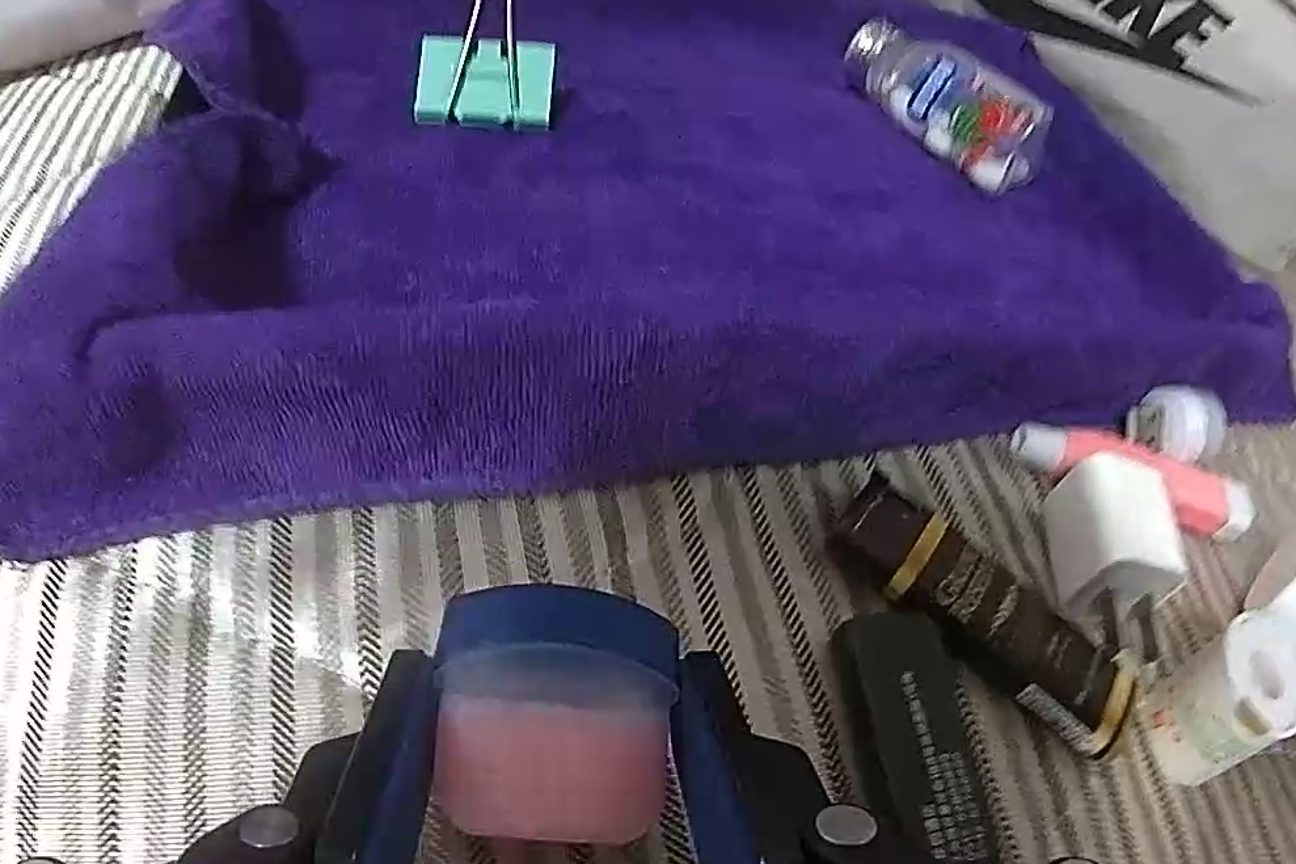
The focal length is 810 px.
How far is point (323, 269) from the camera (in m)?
0.18
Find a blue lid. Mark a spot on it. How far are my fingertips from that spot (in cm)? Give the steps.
Where the fingertips would meet: at (553, 677), depth ≈ 13.1 cm
Blue lid: at (533, 614), depth ≈ 11.1 cm
Ahead = object depth - fingertip depth = 11.1 - 13.1 = -2.0 cm
Right of the fingertips ≈ -0.3 cm
Down from the fingertips ≈ -1.4 cm
Total distance = √(ahead² + right² + down²) = √((-2.0)² + (-0.3)² + (-1.4)²) = 2.5 cm
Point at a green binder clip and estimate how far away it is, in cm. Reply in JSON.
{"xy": [475, 81], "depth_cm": 22.1}
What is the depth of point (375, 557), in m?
0.15
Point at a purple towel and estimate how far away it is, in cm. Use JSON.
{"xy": [817, 312], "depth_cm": 14.3}
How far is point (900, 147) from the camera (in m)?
0.26
